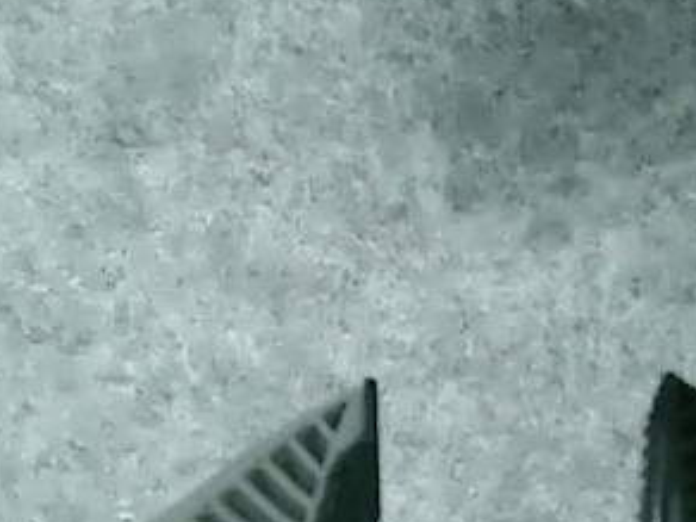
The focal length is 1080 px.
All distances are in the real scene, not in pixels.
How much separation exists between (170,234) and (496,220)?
5.0cm

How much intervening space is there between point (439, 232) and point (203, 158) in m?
0.04

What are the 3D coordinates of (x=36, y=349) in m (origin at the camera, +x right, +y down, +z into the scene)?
(-0.049, 0.014, 0.179)

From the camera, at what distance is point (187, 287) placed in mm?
173

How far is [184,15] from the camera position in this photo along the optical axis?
0.15 meters

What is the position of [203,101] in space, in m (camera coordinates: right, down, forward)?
(-0.021, -0.023, 0.159)

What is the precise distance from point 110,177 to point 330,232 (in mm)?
33

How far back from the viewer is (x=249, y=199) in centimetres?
16.6

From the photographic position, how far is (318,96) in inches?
6.22

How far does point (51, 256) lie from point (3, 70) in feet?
0.10

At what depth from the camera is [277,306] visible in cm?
17.3

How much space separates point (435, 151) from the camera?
6.31 inches

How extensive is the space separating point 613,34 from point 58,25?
0.08m

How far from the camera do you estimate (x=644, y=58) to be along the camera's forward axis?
152mm

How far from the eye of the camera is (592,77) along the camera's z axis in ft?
0.50

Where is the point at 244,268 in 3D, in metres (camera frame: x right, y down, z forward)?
(-0.016, 0.001, 0.171)

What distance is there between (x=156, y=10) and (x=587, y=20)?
61 millimetres

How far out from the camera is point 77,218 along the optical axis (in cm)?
16.9
